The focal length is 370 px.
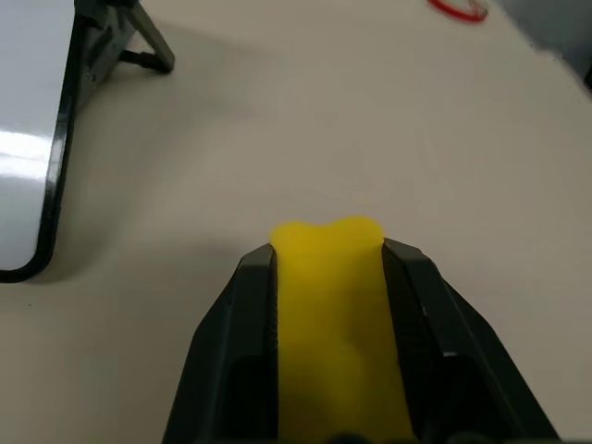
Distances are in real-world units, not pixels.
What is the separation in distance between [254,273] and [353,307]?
2.7 centimetres

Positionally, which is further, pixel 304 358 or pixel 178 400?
pixel 304 358

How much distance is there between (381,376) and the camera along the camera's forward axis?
0.08m

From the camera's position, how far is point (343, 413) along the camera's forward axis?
7.4 centimetres

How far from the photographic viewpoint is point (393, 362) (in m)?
0.08

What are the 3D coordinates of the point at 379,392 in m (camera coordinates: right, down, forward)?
(0.018, 0.036, 0.075)

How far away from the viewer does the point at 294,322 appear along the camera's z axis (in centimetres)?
8.4

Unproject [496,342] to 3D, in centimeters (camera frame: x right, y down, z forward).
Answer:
(3.5, 2.1, 6.3)

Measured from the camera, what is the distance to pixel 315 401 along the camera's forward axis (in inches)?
2.95

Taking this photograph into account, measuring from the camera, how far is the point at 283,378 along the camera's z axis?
0.08 metres

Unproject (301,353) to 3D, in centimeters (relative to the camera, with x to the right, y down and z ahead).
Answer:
(0.2, 2.9, 8.0)

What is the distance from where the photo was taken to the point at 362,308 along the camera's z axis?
0.09m

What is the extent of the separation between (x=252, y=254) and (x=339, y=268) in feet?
0.07

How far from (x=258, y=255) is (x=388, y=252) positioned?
0.101ft

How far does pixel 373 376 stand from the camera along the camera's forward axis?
0.08 m

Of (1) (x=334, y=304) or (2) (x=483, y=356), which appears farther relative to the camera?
(1) (x=334, y=304)

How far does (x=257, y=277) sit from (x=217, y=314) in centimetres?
1.1

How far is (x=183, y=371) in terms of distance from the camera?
6.0 centimetres

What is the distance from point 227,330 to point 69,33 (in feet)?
0.49
